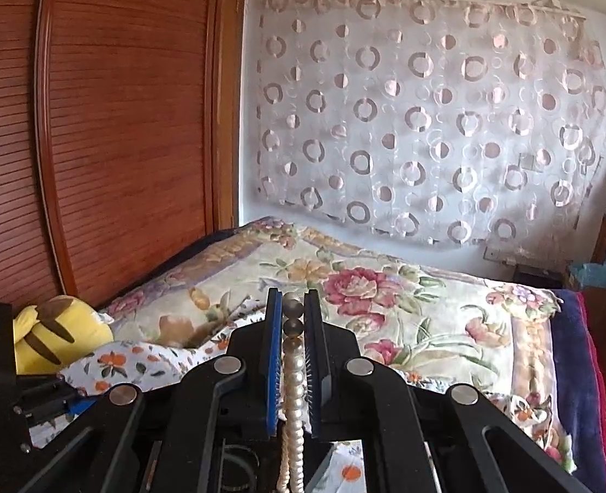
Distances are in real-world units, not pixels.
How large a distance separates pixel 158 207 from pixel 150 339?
534 mm

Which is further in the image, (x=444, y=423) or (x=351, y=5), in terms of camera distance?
(x=351, y=5)

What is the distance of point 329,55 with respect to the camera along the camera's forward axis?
1.825 meters

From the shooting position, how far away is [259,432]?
6.8 centimetres

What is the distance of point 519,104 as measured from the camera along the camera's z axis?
4.781 feet

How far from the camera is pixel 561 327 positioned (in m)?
0.893

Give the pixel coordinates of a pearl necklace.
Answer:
(292, 406)

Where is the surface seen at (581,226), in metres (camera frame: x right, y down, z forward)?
(1.650, -0.073, 1.484)

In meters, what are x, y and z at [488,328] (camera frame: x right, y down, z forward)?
(0.595, 0.274, 0.945)

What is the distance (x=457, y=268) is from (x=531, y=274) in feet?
1.615

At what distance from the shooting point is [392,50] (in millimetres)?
1661

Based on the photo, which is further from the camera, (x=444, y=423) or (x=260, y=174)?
(x=260, y=174)

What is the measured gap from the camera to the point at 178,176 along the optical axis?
1.186 m

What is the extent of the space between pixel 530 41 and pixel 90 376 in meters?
2.224

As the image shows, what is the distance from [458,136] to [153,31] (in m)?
1.617

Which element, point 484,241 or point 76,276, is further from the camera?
point 484,241

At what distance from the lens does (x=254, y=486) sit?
28.1 cm

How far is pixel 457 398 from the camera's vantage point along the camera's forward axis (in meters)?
0.066
